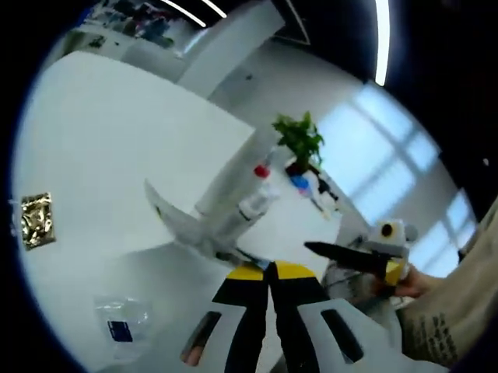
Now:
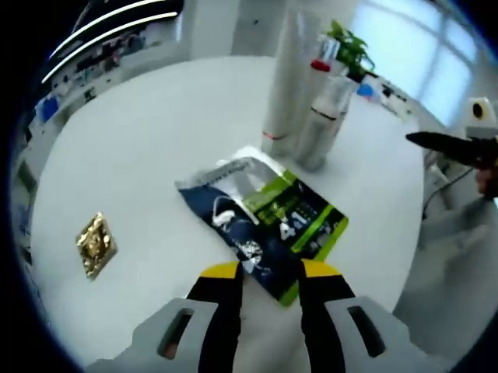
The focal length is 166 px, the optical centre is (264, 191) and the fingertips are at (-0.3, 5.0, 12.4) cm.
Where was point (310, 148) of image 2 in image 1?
[225, 231]
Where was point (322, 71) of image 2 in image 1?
[261, 176]
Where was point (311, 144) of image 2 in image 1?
[226, 230]
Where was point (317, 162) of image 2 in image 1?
[228, 240]
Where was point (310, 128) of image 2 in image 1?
[230, 219]
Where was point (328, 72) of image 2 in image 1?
[265, 178]
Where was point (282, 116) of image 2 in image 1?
[214, 201]
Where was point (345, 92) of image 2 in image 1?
[266, 202]
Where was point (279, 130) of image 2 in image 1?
[208, 209]
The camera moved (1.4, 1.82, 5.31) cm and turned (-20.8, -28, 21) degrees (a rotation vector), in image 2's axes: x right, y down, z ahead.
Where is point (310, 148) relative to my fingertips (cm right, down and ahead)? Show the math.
Match in image 1: (225, 231)
Lens distortion: too large to triangulate
Depth by eye ~ 18.0 cm
Right of the camera ~ 5.3 cm
Down from the camera ~ -5.0 cm
Offset = (right, down, depth) - fingertips = (5.3, -5.0, 18.0) - (-0.3, 5.0, 12.4) = (5.6, -10.0, 5.6) cm
Between the fingers? no
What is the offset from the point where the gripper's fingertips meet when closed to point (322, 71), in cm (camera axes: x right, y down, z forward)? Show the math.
Match in image 1: (261, 176)
Lens distortion: too large to triangulate
Depth by eye ~ 14.7 cm
Right of the camera ~ 6.7 cm
Down from the camera ~ -14.1 cm
Offset = (right, down, depth) - fingertips = (6.7, -14.1, 14.7) - (-0.3, 5.0, 12.4) = (7.0, -19.1, 2.3) cm
Between the fingers? no
